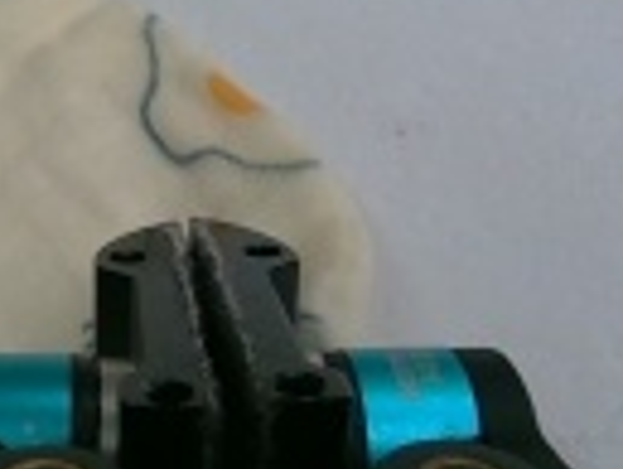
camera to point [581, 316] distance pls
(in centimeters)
approximately 12.2cm
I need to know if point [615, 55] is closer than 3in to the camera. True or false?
false
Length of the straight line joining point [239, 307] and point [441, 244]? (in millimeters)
approximately 43mm
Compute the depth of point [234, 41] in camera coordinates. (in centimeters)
approximately 13.5cm
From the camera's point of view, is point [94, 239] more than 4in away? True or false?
true
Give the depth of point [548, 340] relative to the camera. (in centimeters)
approximately 12.0cm
